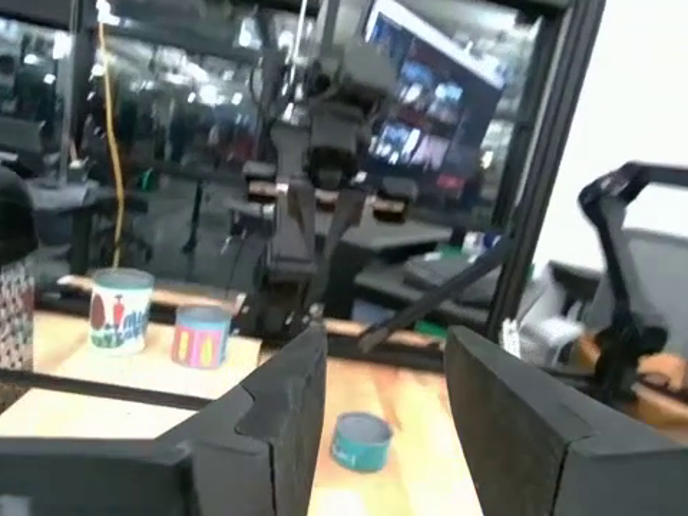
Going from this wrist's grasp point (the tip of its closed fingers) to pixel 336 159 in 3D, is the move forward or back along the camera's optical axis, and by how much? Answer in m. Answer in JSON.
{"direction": "forward", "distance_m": 0.391}

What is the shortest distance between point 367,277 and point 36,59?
2.997 metres

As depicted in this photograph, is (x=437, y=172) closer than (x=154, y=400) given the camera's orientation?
No

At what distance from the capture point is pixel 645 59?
7.872 feet

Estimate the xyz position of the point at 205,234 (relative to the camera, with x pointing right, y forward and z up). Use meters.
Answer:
(-0.967, 3.242, 0.164)

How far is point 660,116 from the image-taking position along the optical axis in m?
2.399

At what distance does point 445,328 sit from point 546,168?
1.297ft

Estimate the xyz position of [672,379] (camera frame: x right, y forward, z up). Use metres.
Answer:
(0.992, 1.388, -0.366)

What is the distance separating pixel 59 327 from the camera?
2.070 feet

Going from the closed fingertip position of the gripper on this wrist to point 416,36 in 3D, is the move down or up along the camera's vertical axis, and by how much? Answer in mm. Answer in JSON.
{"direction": "up", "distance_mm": 511}

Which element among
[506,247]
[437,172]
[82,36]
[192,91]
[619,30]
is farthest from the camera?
[192,91]

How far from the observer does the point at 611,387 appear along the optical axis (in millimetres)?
817

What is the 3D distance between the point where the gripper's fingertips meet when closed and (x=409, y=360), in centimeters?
68.6

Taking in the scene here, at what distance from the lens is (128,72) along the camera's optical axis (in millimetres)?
3132

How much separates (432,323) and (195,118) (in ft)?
8.884

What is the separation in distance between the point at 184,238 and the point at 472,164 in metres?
2.455

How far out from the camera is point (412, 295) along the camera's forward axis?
99.9 centimetres

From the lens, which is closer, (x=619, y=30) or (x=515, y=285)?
(x=515, y=285)

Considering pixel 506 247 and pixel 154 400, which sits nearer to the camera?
pixel 154 400

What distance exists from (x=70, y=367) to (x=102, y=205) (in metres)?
1.952

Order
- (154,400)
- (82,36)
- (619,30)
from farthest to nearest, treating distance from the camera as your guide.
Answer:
(82,36)
(619,30)
(154,400)

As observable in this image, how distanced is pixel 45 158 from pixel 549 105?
7.235ft

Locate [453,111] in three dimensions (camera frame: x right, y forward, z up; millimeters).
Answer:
(279, 1182, 373)

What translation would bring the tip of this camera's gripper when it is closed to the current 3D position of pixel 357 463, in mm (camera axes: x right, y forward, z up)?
(5, 370, -194)

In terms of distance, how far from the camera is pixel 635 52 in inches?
94.89

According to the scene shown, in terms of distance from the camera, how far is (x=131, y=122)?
3175 millimetres

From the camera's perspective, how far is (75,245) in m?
2.149
